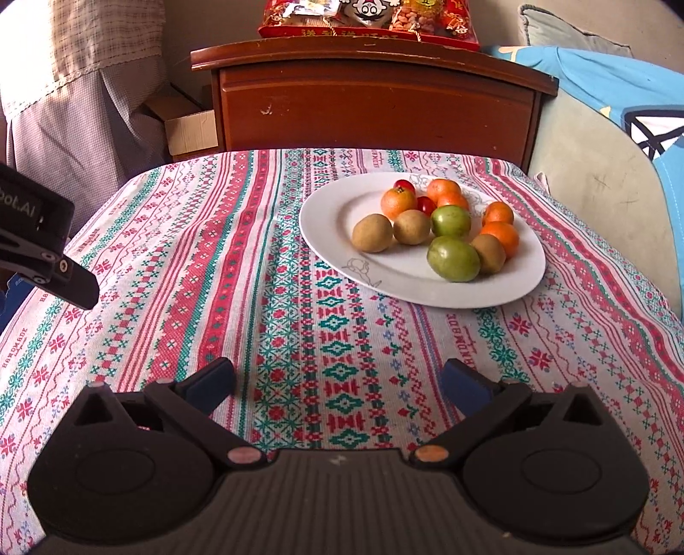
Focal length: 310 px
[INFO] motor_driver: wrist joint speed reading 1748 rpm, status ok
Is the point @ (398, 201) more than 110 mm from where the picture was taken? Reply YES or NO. YES
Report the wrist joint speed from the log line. 1748 rpm
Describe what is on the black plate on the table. The plate is actually white, and it holds small round orange, red, green and brown fruits.
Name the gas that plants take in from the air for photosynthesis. Carbon dioxide
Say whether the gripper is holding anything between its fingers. No, it's empty.
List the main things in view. A plate of small fruits, a patterned tablecloth, a reddish-brown wooden cabinet, a red package, a cardboard box, some fabric and a black gripper.
